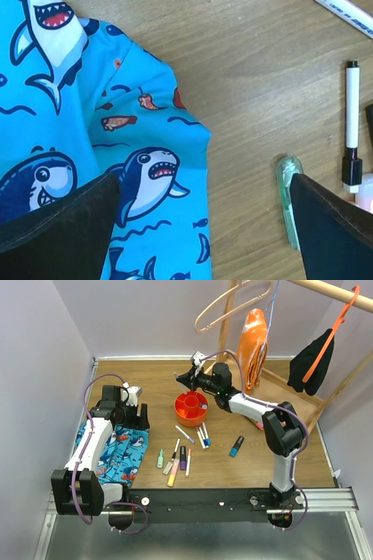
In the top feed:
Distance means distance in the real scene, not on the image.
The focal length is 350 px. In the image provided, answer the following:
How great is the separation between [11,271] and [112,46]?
0.16 meters

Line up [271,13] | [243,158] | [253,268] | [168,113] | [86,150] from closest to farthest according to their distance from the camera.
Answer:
[86,150]
[168,113]
[271,13]
[243,158]
[253,268]

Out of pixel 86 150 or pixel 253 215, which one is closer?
pixel 86 150

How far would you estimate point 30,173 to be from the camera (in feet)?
0.71

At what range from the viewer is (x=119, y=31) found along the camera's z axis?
0.718ft

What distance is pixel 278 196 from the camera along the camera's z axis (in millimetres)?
291

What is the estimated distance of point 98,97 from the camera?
0.21m

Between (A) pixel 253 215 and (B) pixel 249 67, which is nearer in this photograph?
(B) pixel 249 67

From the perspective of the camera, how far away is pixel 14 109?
0.21 metres

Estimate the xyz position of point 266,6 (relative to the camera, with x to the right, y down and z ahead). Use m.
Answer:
(0.059, -0.097, 0.250)

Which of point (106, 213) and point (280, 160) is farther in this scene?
point (280, 160)

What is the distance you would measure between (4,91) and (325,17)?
0.742 feet

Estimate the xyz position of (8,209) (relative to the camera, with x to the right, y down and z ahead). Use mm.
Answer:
(-104, 41, 214)

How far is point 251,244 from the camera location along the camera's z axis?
0.30 m

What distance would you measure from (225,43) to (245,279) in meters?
0.20

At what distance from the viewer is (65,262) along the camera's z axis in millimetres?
104

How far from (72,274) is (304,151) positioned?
0.22 metres

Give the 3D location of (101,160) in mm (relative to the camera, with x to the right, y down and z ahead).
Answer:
(-56, 14, 237)

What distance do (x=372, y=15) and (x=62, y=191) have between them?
262 mm

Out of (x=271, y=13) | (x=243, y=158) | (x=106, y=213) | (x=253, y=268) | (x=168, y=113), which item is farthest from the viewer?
(x=253, y=268)

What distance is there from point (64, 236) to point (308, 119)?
8.86 inches

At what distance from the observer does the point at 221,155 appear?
273 mm

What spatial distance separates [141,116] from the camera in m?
0.22
